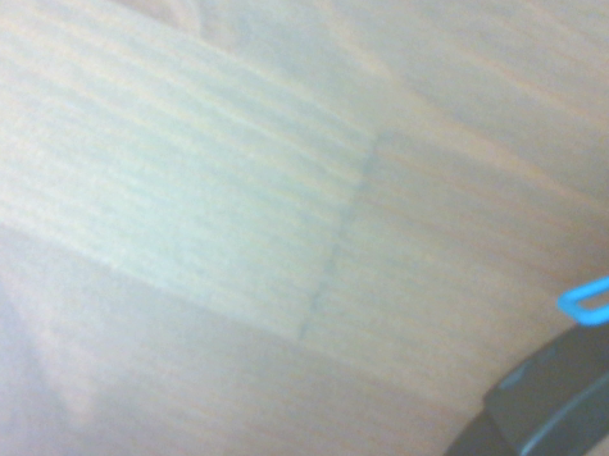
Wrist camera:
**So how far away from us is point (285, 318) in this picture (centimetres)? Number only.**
14.4

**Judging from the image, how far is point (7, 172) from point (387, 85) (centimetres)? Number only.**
7.2

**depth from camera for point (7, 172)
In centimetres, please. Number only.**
14.0

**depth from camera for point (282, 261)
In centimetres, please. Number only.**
14.4

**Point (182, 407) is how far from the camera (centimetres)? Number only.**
14.2

